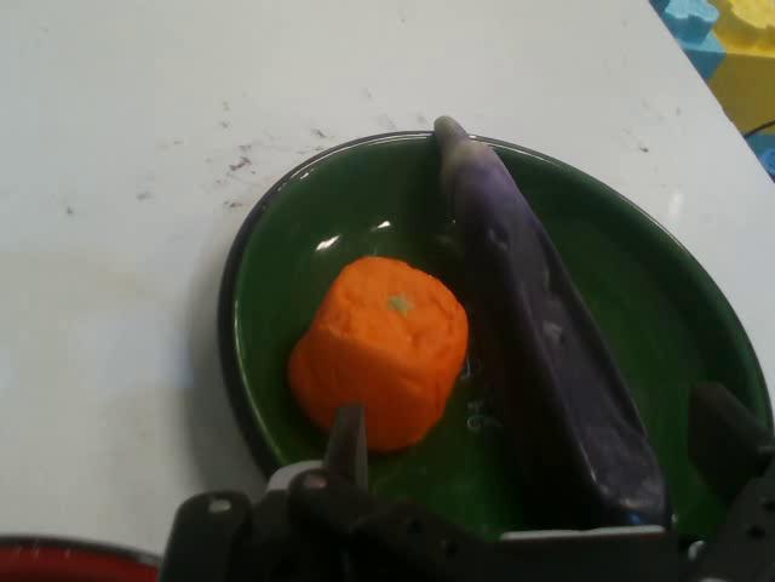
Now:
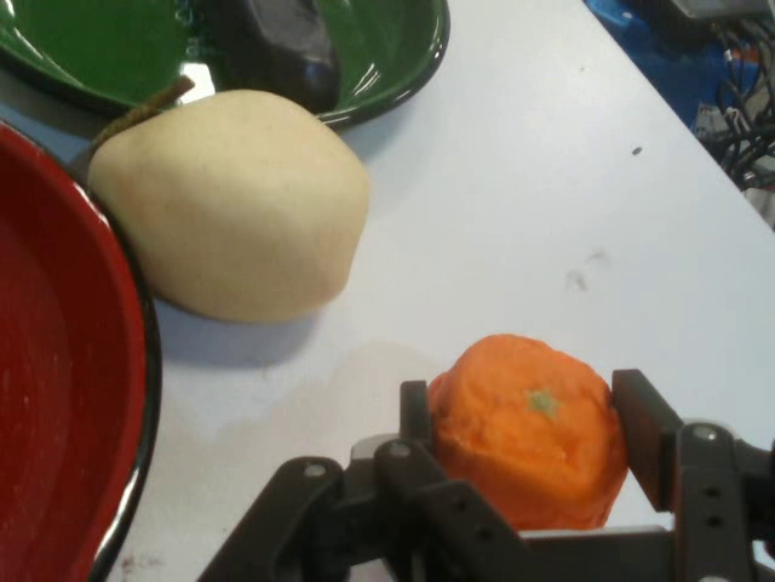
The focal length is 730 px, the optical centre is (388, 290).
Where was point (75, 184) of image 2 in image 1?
out of view
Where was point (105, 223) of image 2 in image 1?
out of view
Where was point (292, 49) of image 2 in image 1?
[622, 498]
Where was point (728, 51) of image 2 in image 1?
out of view
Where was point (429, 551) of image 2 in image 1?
on the gripper
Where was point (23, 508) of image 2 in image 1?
out of view
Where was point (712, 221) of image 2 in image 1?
out of view
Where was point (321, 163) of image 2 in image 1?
out of view
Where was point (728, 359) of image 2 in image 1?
out of view
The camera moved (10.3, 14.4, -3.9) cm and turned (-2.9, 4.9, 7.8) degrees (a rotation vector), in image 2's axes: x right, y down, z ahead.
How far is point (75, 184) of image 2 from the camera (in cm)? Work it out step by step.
In image 1: out of view, so can't triangulate
Depth ~ 22.9 cm
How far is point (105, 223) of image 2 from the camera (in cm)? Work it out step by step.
In image 1: out of view, so can't triangulate
Depth ~ 22.3 cm
